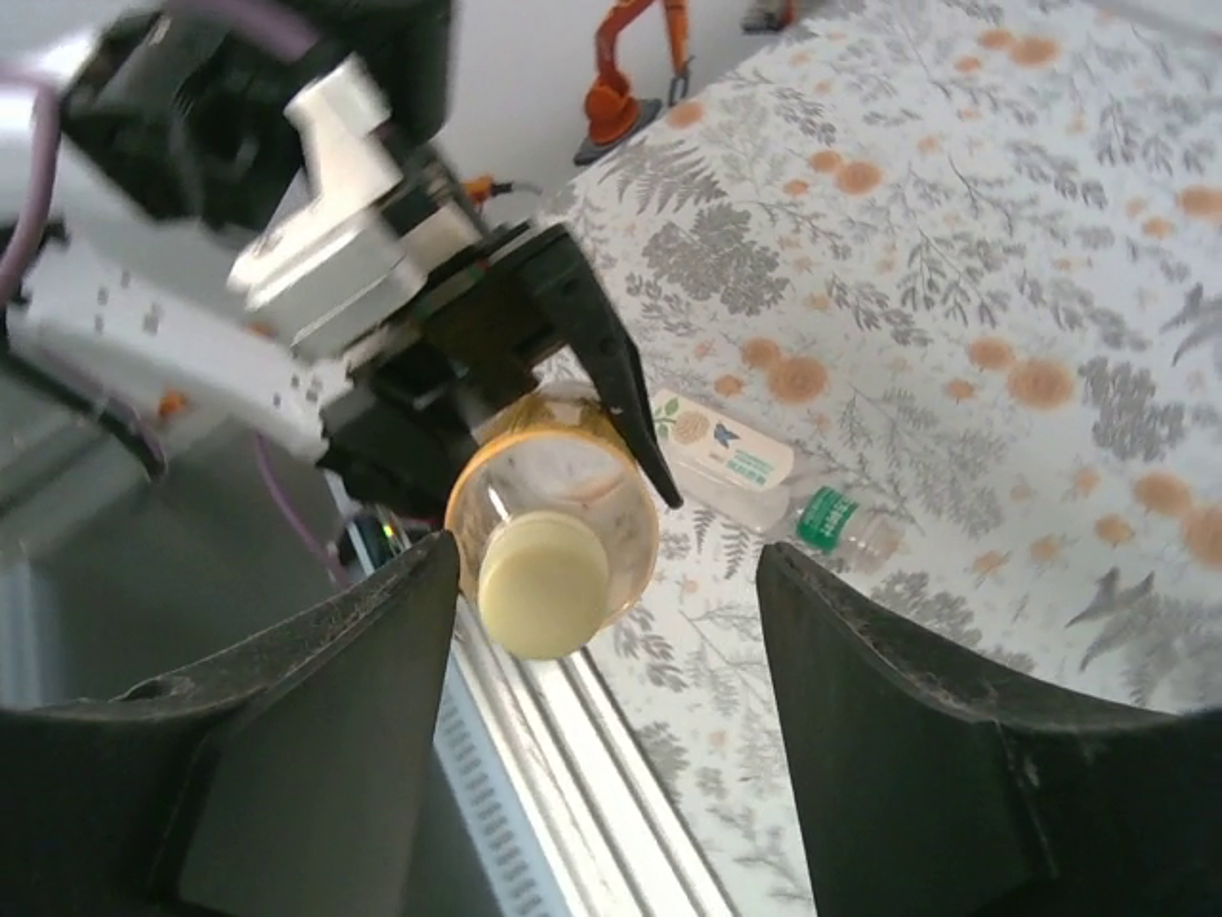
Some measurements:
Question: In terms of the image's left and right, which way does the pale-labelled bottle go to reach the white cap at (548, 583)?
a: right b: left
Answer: b

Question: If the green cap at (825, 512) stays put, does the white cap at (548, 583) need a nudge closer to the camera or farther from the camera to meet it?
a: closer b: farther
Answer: b

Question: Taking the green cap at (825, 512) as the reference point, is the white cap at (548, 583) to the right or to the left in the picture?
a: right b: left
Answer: b

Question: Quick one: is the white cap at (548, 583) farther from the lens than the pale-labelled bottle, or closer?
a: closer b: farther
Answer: a

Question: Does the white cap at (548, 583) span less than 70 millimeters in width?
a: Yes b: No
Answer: a

